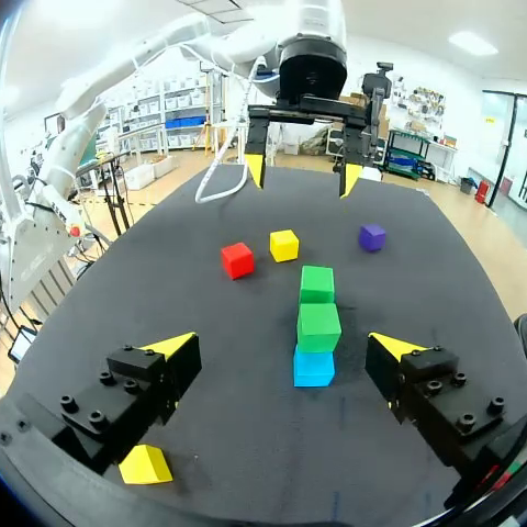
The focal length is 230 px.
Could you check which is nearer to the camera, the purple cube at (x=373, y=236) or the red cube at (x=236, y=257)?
the red cube
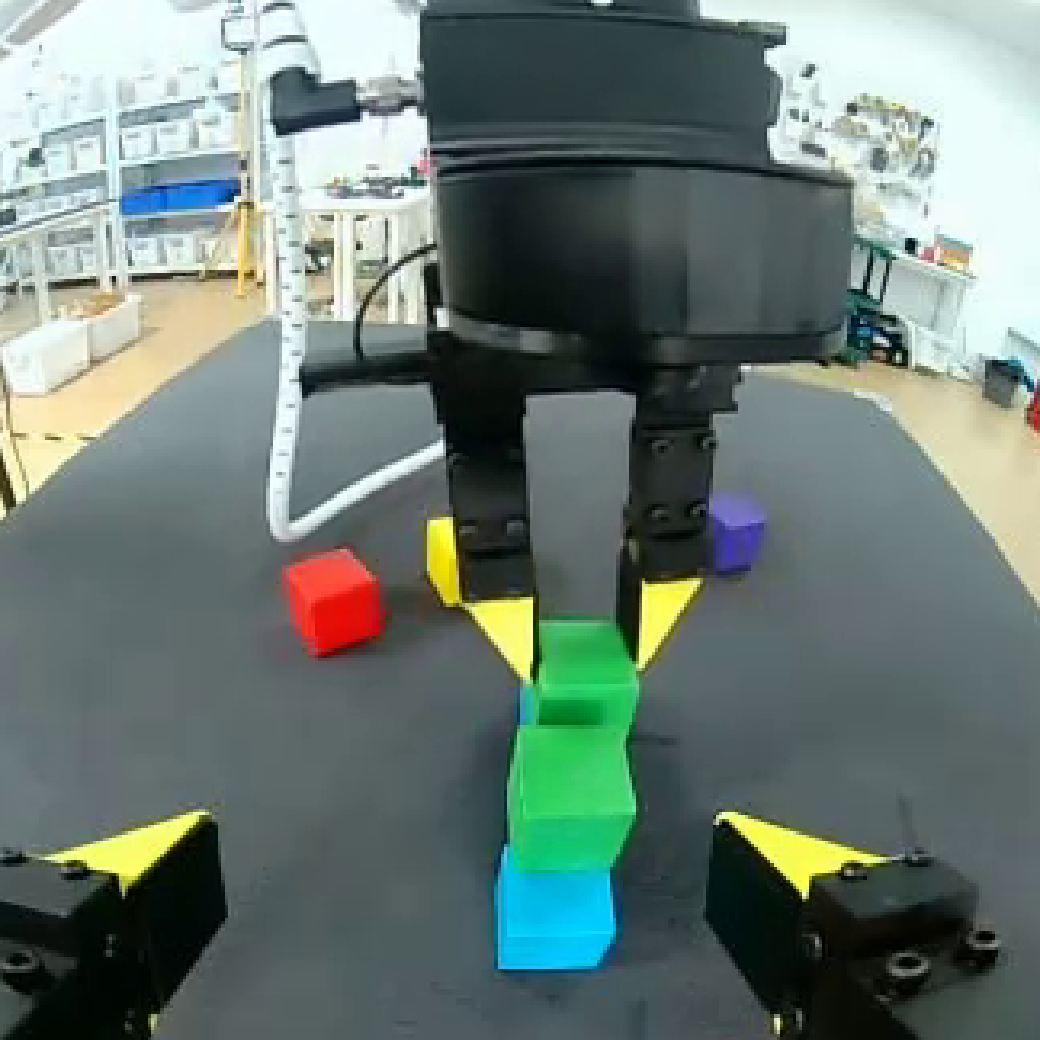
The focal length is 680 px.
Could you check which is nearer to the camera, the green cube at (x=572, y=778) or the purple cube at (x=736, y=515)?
the green cube
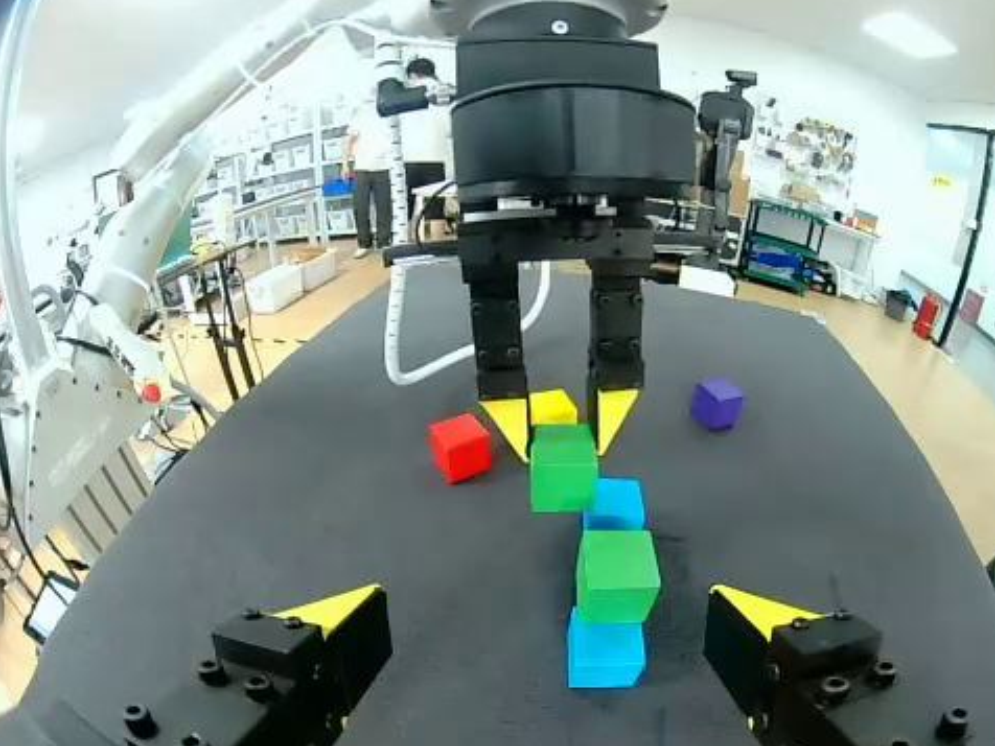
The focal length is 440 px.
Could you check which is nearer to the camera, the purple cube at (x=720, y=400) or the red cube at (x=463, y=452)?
the red cube
